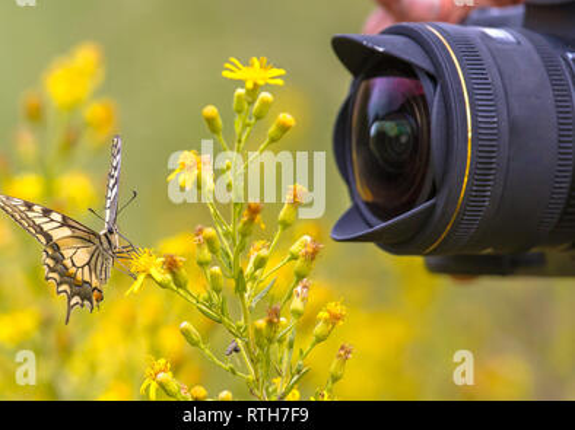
- How far away from the viewer does the camera lens at pixel [391, 142] sit?
- Roughly 19.2 in from the viewpoint.
- Please report the distance between the lens and the butterfly at pixel [75, 241].
- Looks like 21.9 in.
- What's the camera's distance to the spot at pixel [434, 91]?
- Its depth is about 18.6 in.
- depth of the spot at pixel [555, 121]
- Roughly 18.9 in.
- Give me the direct distance from the spot at pixel [50, 341] to the camera lens at pixel [391, 142].
- Roughly 6.4 in.
- From where this photo was taken, how far away is the spot at pixel [355, 172]?
- That's 20.4 in.
- What is the distance between the camera and the spot at pixel [50, 341]?
- I'd estimate 21.7 in.
